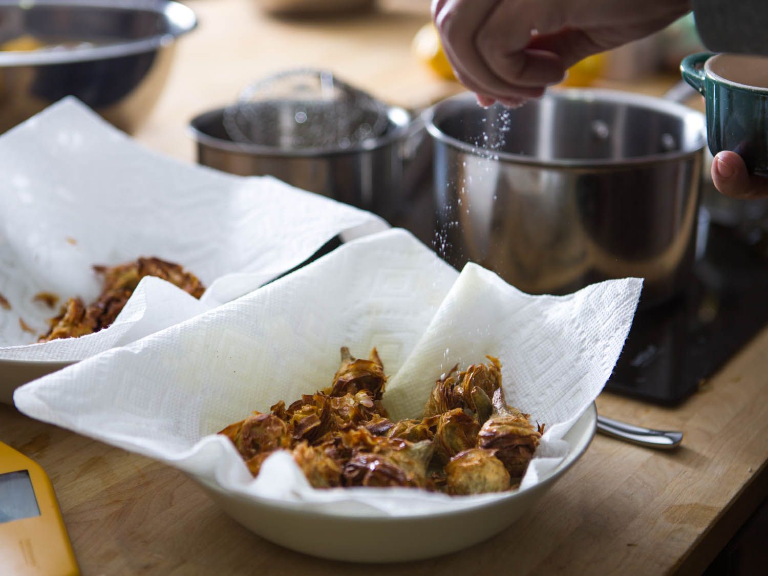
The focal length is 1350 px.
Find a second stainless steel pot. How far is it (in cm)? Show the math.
Pixel: (571, 189)
Edges: (434, 177), (697, 198)
Size in pixels = √((697 − 434)² + (198 − 177)²) = 264 px
Real size ≈ 16.9 cm
Depth = focal length × real size ÷ size in pixels = 1350 × 16.9 ÷ 264 = 86.4 cm
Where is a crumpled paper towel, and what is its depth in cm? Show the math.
Pixel: (304, 359)
Edges: (23, 409), (631, 317)
Size in pixels = √((631 − 23)² + (409 − 317)²) = 615 px
Real size ≈ 33.2 cm
Depth = focal length × real size ÷ size in pixels = 1350 × 33.2 ÷ 615 = 72.9 cm
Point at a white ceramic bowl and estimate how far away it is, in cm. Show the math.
Pixel: (388, 527)
Edges: (237, 520), (584, 450)
Size in pixels = √((584 − 237)² + (520 − 450)²) = 354 px
Real size ≈ 16.6 cm
Depth = focal length × real size ÷ size in pixels = 1350 × 16.6 ÷ 354 = 63.3 cm
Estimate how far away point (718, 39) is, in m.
0.621
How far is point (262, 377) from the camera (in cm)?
73.3
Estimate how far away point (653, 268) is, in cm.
88.7
